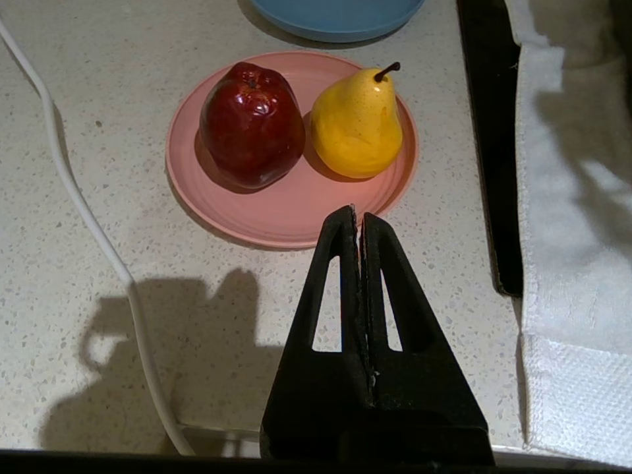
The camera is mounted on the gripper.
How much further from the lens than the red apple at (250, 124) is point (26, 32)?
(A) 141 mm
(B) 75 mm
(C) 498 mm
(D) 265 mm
(A)
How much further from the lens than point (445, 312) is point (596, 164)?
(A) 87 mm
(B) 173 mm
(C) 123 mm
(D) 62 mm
(D)
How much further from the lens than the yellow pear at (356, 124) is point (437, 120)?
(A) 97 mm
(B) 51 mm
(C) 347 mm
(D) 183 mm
(A)
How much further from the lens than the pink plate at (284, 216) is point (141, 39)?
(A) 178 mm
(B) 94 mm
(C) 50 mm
(B)
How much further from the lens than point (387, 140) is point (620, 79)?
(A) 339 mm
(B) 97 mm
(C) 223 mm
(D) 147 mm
(B)
